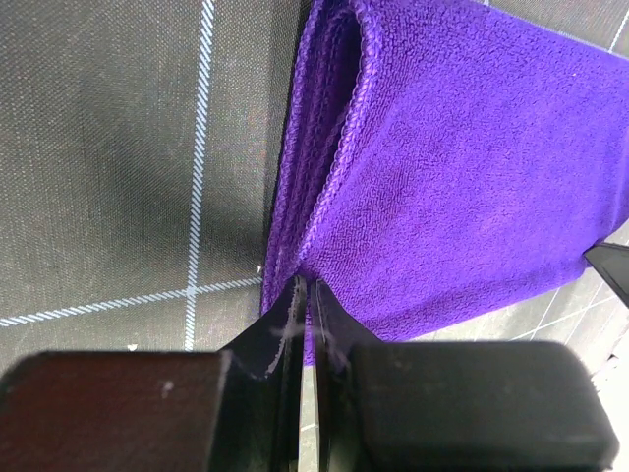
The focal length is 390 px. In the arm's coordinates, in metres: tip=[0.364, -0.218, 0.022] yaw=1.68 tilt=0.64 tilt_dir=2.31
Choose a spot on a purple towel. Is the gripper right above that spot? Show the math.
Purple towel: pixel (455, 169)
Where the gripper would land: (294, 273)
Error right in the picture ≈ 0.069 m
Error up in the picture ≈ 0.036 m
Picture right, in the arm's axes = (cos(yaw), sin(yaw)) = (cos(1.68), sin(1.68)) = (-0.109, 0.994)
Picture up, in the arm's axes = (-sin(yaw), cos(yaw)) = (-0.994, -0.109)
Move = error right · picture right + error up · picture up = 0.069 · (-0.109, 0.994) + 0.036 · (-0.994, -0.109) = (-0.043, 0.065) m
Goal = tip + move = (0.364, -0.218) + (-0.043, 0.065) = (0.321, -0.153) m
Length of the move = √((-0.043)² + 0.065²) = 0.078 m
Lined up (within 0.02 m)? 0.078 ≥ 0.02, so no
